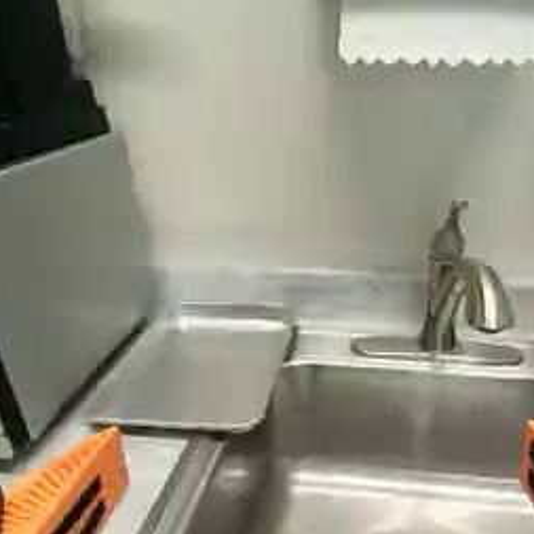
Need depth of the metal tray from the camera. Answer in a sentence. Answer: In this image, the depth of the metal tray is roughly 0.743m.
